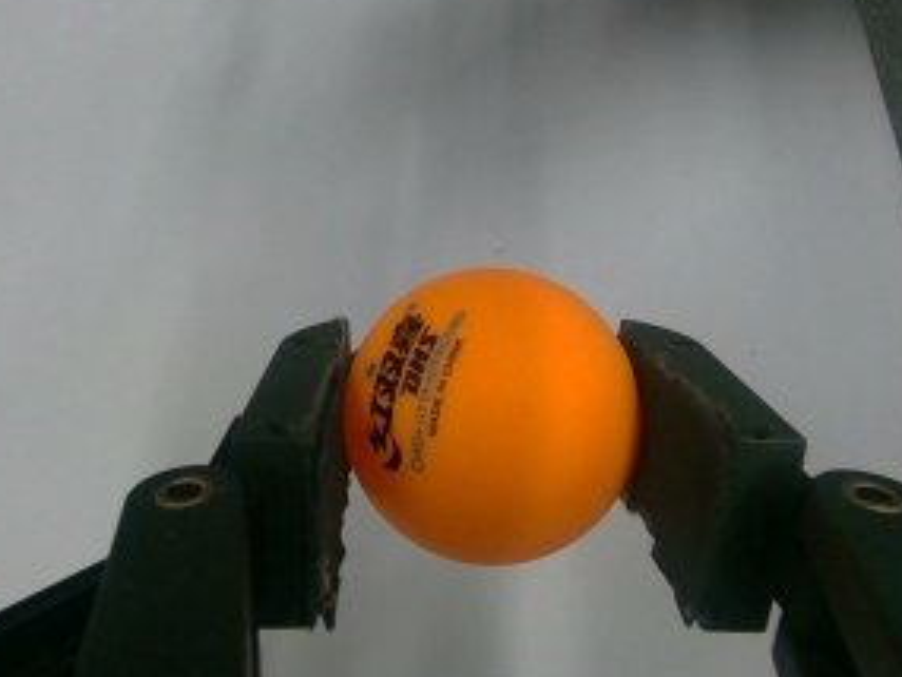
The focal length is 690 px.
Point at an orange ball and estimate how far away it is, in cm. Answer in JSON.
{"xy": [492, 393], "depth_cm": 7.0}
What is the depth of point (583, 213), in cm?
21.8
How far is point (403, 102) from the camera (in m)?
0.247
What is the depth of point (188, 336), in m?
0.220
